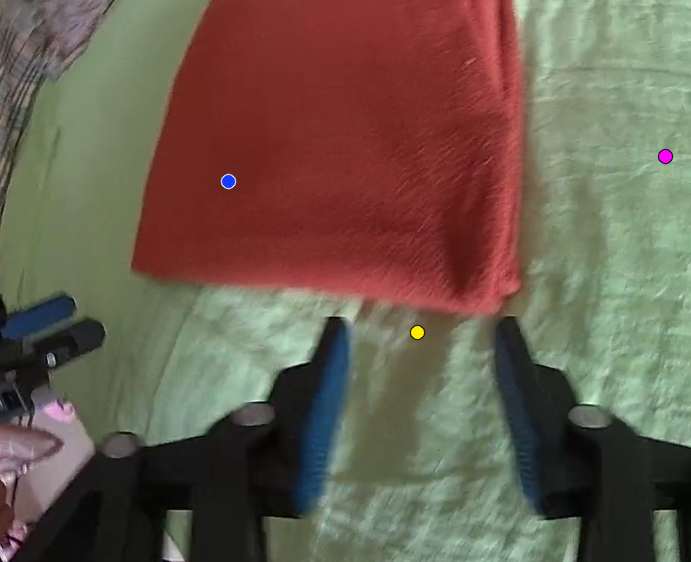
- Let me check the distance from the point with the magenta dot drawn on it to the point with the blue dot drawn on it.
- Roughly 22.1 centimeters
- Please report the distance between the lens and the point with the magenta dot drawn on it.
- Roughly 15.0 centimeters
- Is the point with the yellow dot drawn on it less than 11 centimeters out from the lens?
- No
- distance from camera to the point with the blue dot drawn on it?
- Roughly 24.9 centimeters
